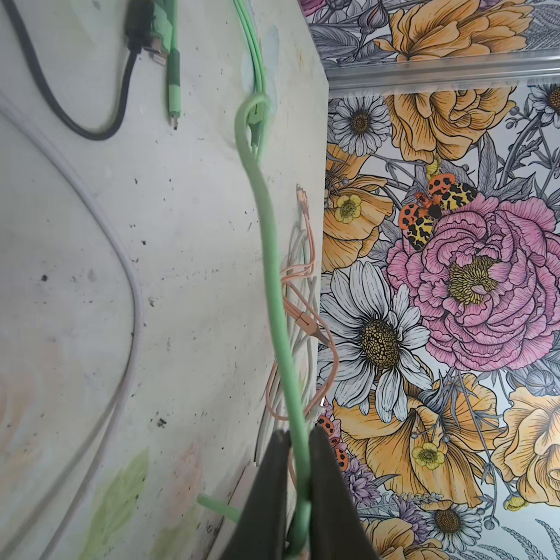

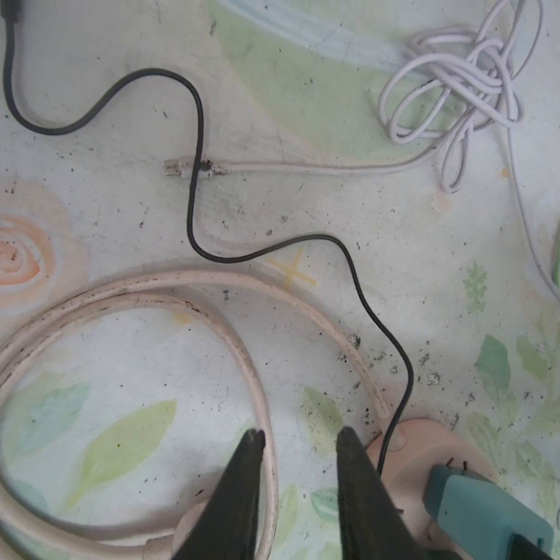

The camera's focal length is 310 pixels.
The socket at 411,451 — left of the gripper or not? No
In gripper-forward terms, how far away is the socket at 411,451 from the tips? The remaining forward travel before the fingers are even with the socket at 411,451 is 6 cm.
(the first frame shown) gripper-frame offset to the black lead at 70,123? Seen from the gripper's frame, the fingertips reach the black lead at 70,123 by moving 9 cm to the left, 8 cm up and 7 cm forward.
